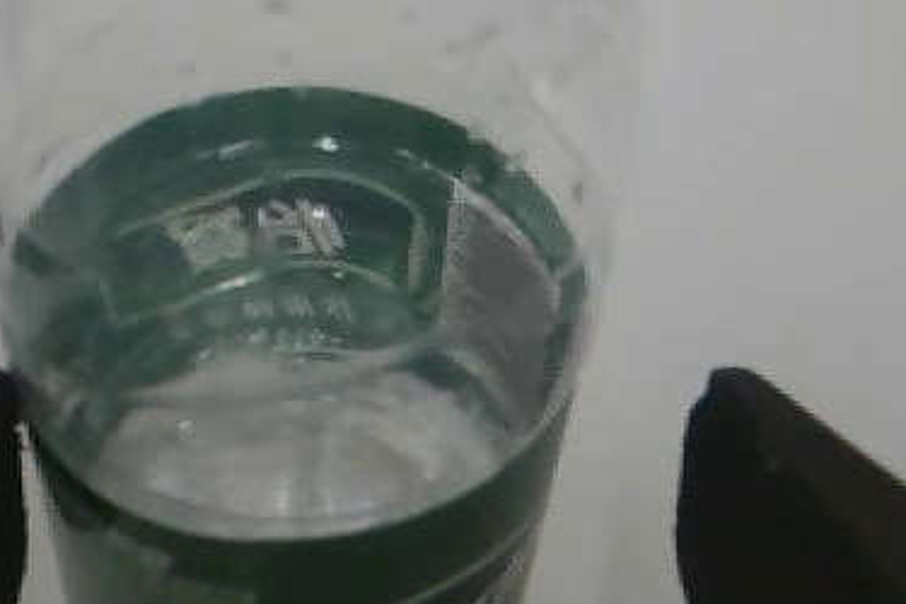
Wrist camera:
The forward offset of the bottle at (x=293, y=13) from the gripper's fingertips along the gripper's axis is 17.5 centimeters.
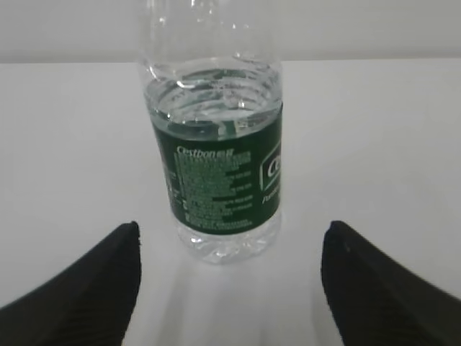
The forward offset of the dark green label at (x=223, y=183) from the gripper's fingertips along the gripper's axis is 3.4 centimeters.
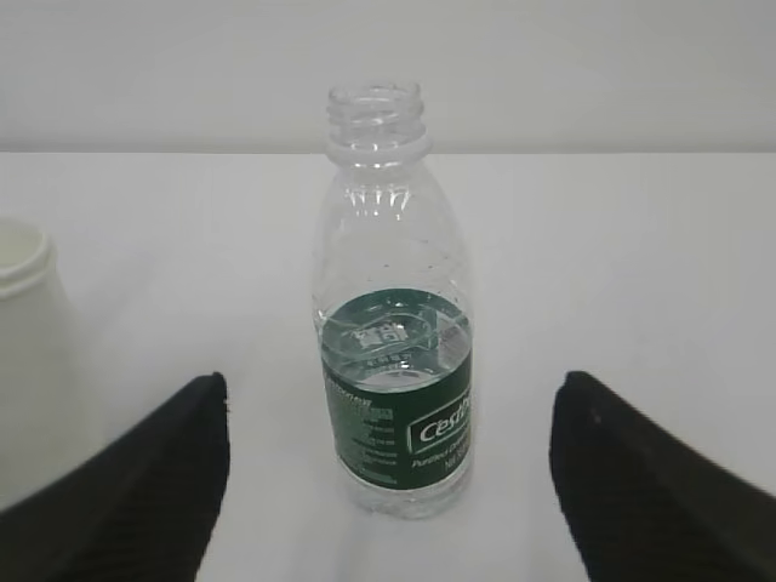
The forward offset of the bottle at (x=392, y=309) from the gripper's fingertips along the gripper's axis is 7.9 centimeters.
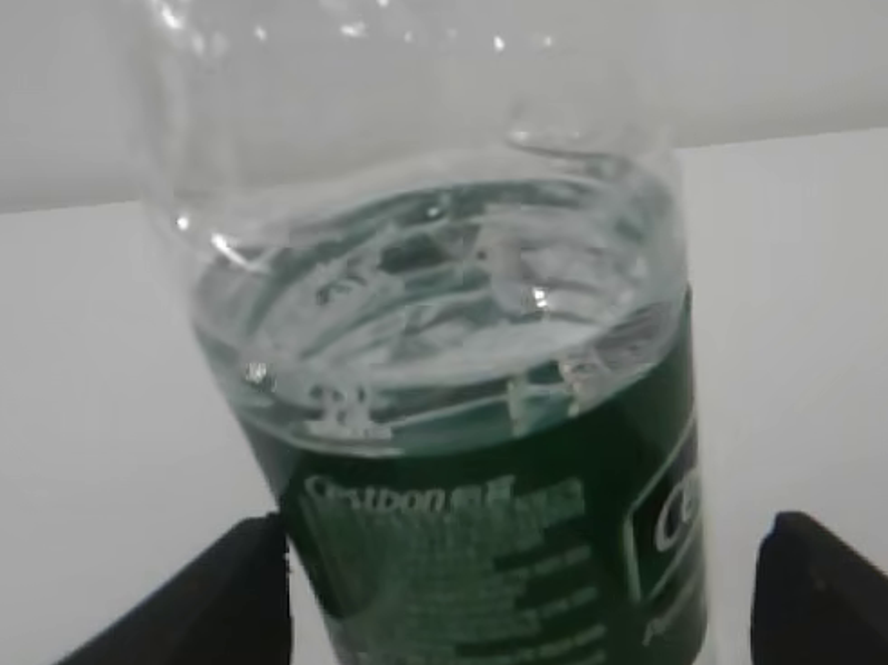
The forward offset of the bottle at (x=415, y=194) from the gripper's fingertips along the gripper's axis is 23.9 centimeters.
